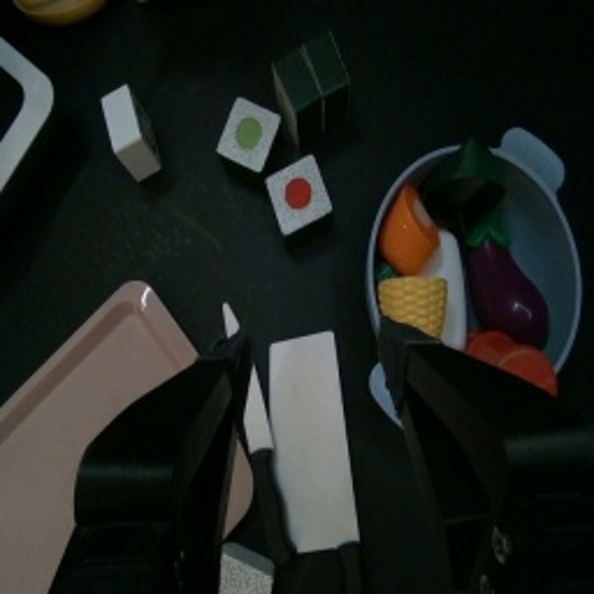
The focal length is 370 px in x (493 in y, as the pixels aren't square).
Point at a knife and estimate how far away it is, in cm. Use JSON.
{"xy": [312, 462], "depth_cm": 25.2}
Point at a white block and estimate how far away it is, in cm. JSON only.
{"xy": [128, 126], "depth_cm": 26.1}
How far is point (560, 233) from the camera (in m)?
0.222
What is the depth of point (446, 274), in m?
0.237
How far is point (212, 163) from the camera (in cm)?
29.6
